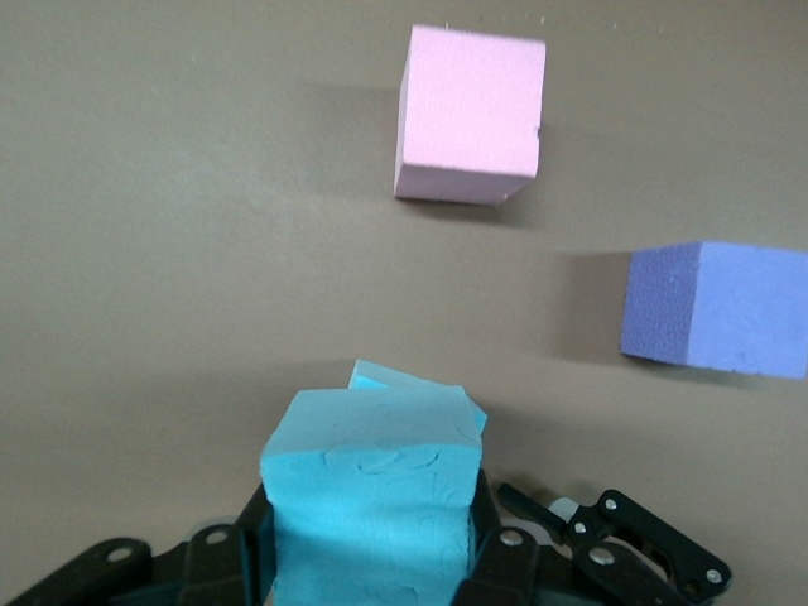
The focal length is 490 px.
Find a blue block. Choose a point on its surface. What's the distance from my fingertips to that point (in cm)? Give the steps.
Where the fingertips would meet: pixel (377, 493), depth ≈ 16.4 cm
Blue block: pixel (720, 306), depth ≈ 21.7 cm
Ahead = object depth - fingertip depth = 21.7 - 16.4 = 5.3 cm
Right of the fingertips ≈ 15.0 cm
Down from the fingertips ≈ -6.3 cm
Distance = √(ahead² + right² + down²) = √(5.3² + 15.0² + (-6.3)²) = 17.1 cm
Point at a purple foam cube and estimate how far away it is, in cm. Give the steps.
Position in the image: (470, 101)
Edges: (400, 110), (539, 121)
Size in the image = √((539 - 400)² + (121 - 110)²) = 139 px
Physical size ≈ 6.0 cm
Depth = focal length × physical size / size in the image = 490 × 6.0 / 139 = 21.2 cm
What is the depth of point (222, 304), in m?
0.260
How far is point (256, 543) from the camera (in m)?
0.121
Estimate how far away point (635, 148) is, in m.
0.277
